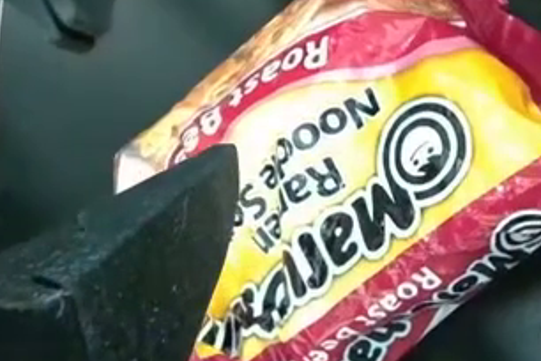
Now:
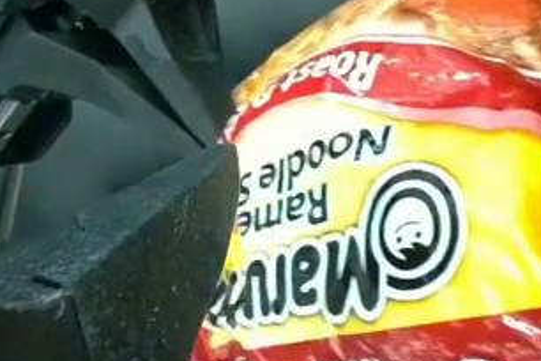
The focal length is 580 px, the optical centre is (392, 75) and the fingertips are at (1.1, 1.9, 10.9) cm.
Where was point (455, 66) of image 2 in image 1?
[398, 20]
